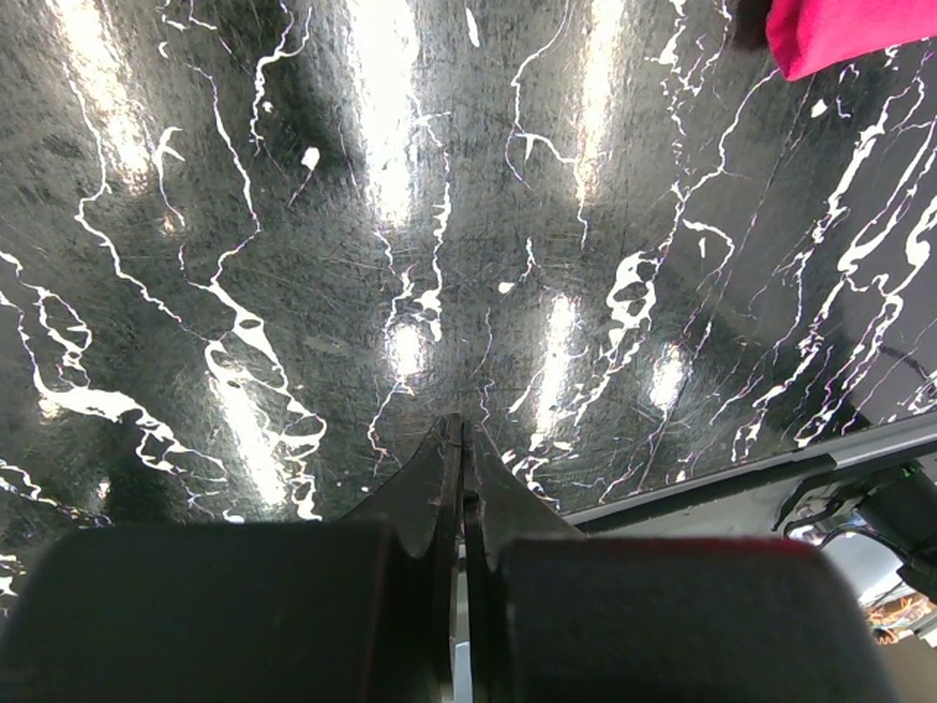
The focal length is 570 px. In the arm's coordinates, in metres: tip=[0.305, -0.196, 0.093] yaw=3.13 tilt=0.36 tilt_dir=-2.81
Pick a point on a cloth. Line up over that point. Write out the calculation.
Cloth: pixel (814, 35)
Where the gripper would land: (392, 264)
Gap right in the image ≈ 0.132 m
Gap up in the image ≈ 0.072 m
Image right, in the arm's axes = (cos(yaw), sin(yaw)) = (cos(3.13), sin(3.13)) = (-1.000, 0.012)
Image up, in the arm's axes = (-sin(yaw), cos(yaw)) = (-0.012, -1.000)
Move = gap right * image right + gap up * image up = 0.132 * (-1.000, 0.012) + 0.072 * (-0.012, -1.000) = (-0.133, -0.070) m
Goal = tip + move = (0.305, -0.196) + (-0.133, -0.070) = (0.172, -0.266) m
Length of the move = sqrt((-0.133)^2 + (-0.070)^2) = 0.150 m
Already lined up (within 0.02 m)? 0.150 >= 0.02, so no
